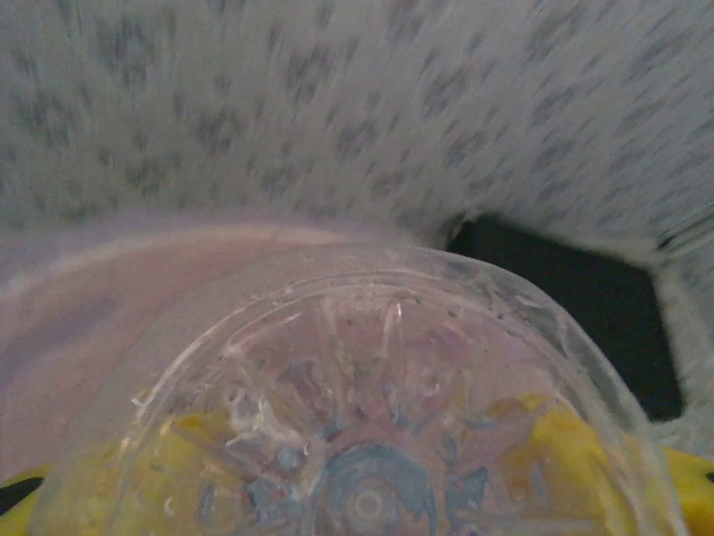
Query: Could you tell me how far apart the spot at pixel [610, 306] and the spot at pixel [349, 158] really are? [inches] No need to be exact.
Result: 15 in
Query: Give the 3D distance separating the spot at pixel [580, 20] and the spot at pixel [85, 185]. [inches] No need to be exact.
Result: 16 in
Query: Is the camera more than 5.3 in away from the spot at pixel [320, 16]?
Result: Yep
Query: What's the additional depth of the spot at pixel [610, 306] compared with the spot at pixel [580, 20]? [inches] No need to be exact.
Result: 9 in
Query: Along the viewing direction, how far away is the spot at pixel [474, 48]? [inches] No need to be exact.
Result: 13 in
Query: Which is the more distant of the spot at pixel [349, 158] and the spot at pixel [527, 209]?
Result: The spot at pixel [527, 209]
